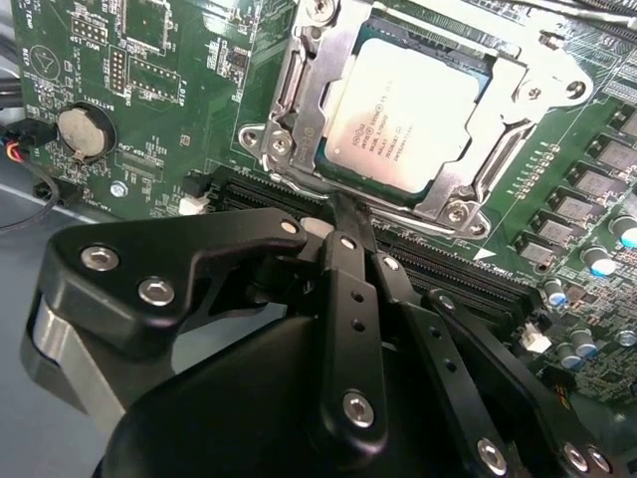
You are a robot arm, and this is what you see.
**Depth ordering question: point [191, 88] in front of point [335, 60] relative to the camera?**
no

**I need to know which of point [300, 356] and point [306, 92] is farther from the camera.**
point [306, 92]

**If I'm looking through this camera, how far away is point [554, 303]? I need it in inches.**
~6.2 inches

